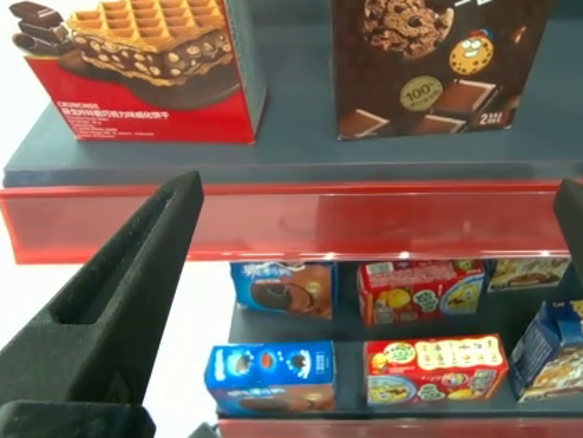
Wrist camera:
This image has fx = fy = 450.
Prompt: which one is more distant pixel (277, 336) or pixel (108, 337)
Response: pixel (277, 336)

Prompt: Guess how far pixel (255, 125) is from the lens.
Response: 223 millimetres

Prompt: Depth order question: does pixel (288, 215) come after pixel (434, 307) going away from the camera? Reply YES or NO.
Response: NO

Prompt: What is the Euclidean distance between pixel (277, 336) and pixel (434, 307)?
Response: 188 millimetres

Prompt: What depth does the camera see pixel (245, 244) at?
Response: 221 millimetres

